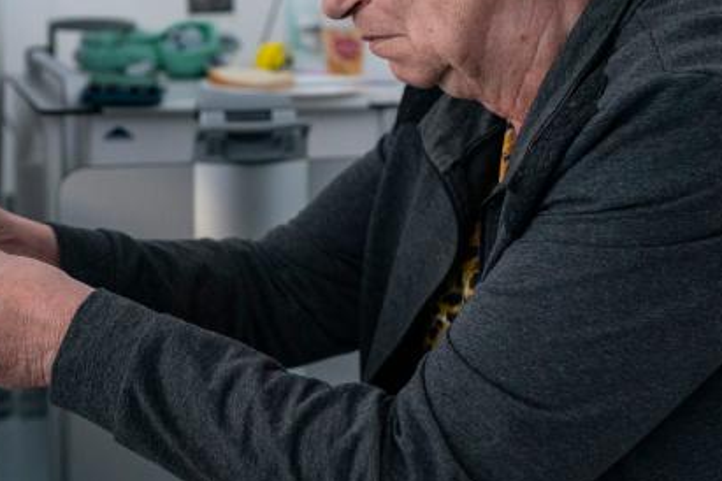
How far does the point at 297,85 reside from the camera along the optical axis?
6.34 ft

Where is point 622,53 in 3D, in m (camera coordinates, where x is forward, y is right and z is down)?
(1.02, 0.18, -0.13)

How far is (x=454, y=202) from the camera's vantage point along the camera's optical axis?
123 centimetres

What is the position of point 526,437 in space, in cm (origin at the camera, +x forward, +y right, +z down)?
(92, 11, 13)

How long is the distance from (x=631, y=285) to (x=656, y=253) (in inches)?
1.0

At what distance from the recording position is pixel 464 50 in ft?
3.73

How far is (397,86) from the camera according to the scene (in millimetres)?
1985

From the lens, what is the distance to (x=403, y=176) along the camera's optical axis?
54.0 inches

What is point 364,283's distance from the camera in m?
1.40

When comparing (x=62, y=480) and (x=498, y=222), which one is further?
(x=62, y=480)

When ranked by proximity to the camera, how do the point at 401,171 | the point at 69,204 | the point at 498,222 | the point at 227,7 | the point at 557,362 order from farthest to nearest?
the point at 227,7, the point at 69,204, the point at 401,171, the point at 498,222, the point at 557,362

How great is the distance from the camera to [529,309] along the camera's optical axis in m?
0.94

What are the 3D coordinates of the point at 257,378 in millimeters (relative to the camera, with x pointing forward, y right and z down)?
(976, -73, 98)

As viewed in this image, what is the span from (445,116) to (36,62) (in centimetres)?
97

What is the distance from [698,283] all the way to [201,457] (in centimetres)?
35

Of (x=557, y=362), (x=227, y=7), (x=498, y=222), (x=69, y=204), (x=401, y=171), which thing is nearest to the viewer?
(x=557, y=362)

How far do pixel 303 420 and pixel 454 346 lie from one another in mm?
117

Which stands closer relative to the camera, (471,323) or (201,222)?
(471,323)

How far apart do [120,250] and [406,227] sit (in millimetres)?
283

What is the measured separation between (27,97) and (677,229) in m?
1.20

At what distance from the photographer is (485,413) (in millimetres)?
927

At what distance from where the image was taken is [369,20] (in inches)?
46.0

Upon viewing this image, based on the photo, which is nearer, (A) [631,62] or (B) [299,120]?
(A) [631,62]
